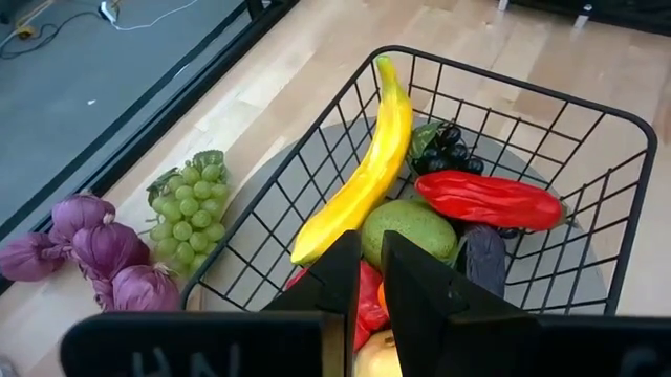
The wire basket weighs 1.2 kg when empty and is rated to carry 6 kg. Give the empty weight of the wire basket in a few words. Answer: 1.2 kg
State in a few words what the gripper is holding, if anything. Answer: Nothing visible in its grip
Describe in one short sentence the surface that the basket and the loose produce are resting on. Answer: They are on a light wooden surface.
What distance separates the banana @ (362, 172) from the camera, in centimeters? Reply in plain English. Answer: From where the picture was taken, the banana @ (362, 172) is about 30.3 cm away.
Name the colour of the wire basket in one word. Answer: Black
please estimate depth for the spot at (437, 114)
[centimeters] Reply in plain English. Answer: The range from the camera to the spot at (437, 114) is 41.0 cm.
